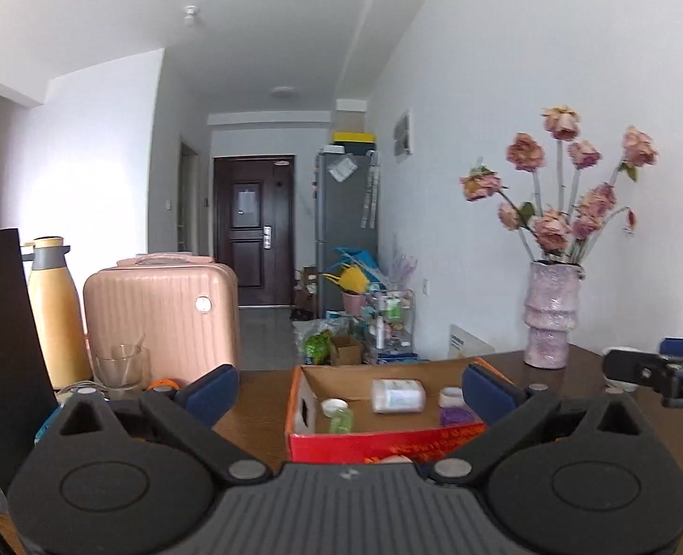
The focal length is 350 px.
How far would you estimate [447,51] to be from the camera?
1.55 meters

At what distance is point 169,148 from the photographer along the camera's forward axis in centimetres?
291.9

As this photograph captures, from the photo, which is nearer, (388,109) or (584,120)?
(584,120)

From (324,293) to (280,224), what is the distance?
1910 mm

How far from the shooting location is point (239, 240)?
4762mm

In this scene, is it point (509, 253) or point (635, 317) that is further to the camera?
point (509, 253)

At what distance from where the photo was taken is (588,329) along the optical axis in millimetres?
796

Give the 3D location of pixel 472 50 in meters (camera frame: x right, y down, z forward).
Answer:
(0.597, -1.053, 1.292)

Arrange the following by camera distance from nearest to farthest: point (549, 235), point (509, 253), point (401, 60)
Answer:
1. point (549, 235)
2. point (509, 253)
3. point (401, 60)

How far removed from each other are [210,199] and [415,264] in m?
3.43

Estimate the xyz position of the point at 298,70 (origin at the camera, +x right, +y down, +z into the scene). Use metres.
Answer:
(-0.442, -2.081, 3.094)

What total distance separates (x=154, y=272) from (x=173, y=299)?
0.06m

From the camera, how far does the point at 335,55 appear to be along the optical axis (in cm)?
277.6

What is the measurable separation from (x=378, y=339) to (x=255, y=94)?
3182 mm

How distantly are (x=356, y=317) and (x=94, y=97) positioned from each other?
121.93 inches

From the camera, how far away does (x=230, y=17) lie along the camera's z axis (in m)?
2.02

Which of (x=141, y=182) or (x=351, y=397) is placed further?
(x=141, y=182)

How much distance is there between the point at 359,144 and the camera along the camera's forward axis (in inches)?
127.94

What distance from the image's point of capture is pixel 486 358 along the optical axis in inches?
31.25

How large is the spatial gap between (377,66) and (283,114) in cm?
188.2

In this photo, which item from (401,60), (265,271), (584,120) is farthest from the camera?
(265,271)

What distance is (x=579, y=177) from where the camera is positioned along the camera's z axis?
79.6 centimetres

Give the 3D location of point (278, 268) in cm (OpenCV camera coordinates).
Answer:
(-88.7, -12.9, 488.6)
